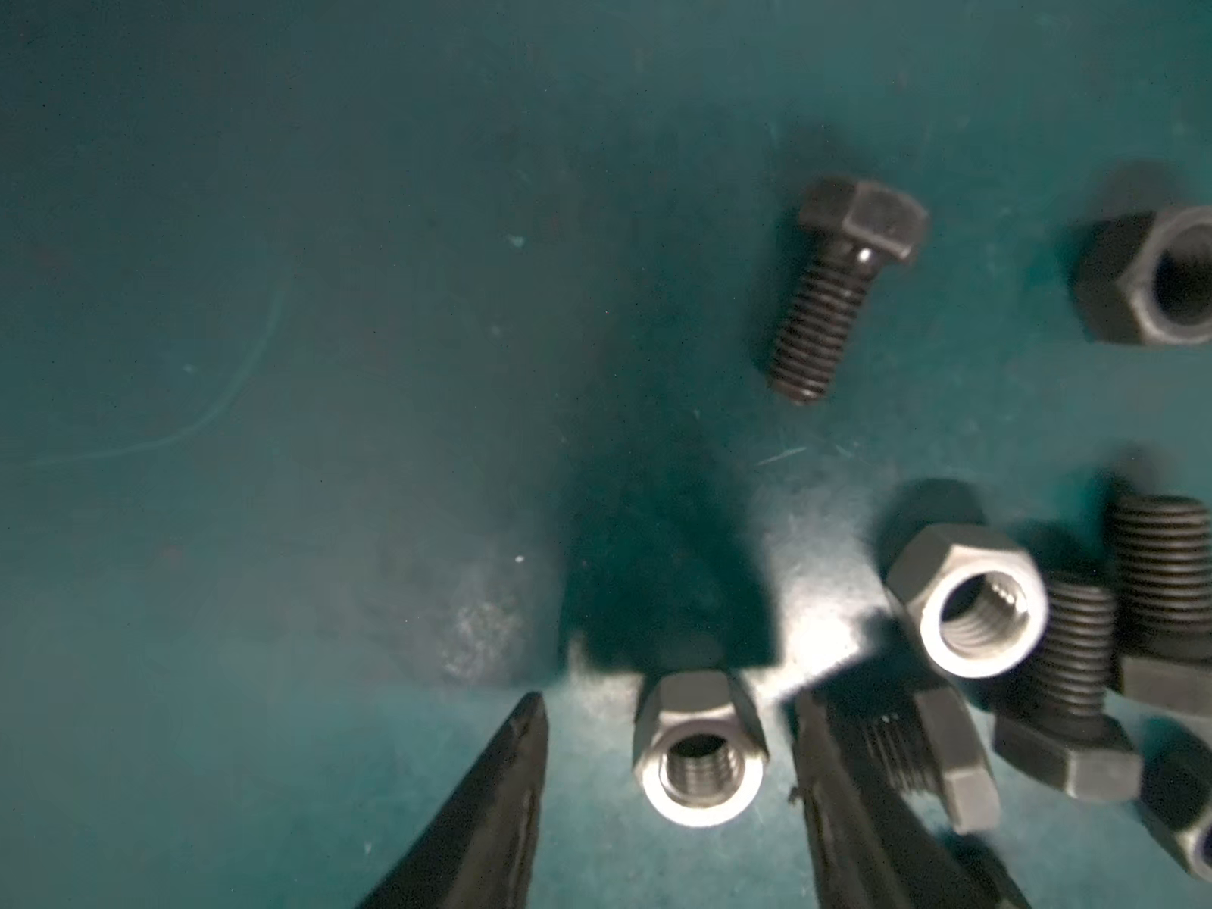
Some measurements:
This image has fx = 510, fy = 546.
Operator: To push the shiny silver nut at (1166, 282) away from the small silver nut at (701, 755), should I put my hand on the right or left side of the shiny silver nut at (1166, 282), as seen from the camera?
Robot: left
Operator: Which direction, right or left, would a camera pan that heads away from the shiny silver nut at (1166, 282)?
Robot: left
